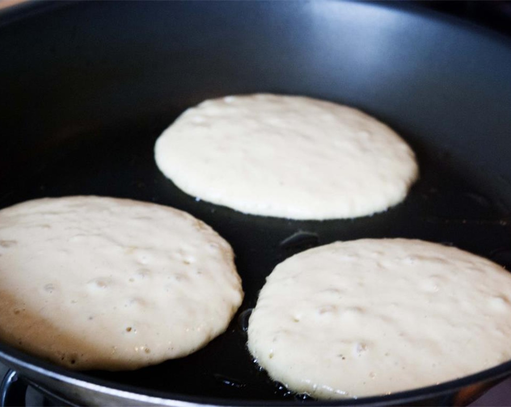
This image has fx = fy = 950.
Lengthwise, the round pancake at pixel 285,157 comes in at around 10.3 centimeters.
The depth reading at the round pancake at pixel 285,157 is 37.6 centimeters.
